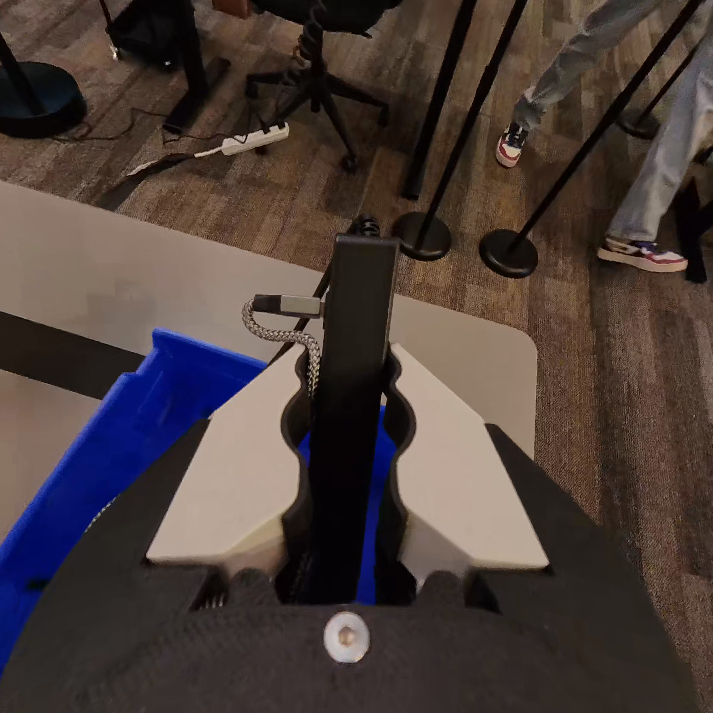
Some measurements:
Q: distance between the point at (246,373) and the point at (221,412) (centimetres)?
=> 14 centimetres
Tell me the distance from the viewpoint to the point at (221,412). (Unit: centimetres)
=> 9 centimetres
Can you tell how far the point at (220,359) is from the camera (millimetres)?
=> 224 millimetres
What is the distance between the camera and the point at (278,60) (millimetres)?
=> 1998 millimetres
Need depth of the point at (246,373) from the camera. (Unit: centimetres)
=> 23 centimetres
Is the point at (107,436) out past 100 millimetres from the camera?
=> Yep
